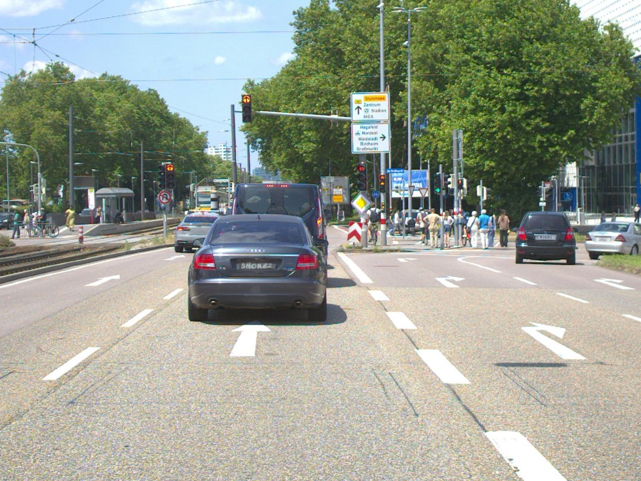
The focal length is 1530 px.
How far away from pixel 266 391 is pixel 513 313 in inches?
397

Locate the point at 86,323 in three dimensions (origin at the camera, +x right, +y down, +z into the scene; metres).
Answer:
(-3.04, 1.07, 19.87)

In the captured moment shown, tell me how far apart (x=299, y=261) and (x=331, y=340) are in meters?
2.28

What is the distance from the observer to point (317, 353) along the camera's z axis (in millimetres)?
16106

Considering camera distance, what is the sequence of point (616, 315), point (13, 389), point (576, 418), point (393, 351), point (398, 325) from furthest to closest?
1. point (616, 315)
2. point (398, 325)
3. point (393, 351)
4. point (13, 389)
5. point (576, 418)

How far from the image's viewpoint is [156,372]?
14.2m

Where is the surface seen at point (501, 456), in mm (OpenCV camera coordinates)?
(1109, 1310, 9359)

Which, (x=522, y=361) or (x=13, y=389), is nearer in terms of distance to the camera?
(x=13, y=389)

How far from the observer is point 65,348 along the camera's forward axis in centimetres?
1642

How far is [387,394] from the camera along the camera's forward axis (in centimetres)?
1259

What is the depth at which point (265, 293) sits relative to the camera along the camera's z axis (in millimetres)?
19249

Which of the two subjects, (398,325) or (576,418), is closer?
(576,418)

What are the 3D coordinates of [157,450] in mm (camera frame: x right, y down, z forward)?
(-1012, 1297, 9482)

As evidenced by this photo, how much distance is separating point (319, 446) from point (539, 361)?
605cm

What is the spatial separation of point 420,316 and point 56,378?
8.88 metres

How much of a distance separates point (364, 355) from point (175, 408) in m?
4.56

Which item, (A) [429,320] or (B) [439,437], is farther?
(A) [429,320]

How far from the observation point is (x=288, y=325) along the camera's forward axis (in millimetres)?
19478

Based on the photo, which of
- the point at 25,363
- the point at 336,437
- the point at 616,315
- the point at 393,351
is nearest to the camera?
the point at 336,437

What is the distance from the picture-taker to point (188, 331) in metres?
18.7

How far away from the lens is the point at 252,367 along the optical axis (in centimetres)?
1452

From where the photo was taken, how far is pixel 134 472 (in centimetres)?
875

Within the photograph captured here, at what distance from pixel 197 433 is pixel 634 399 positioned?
403cm
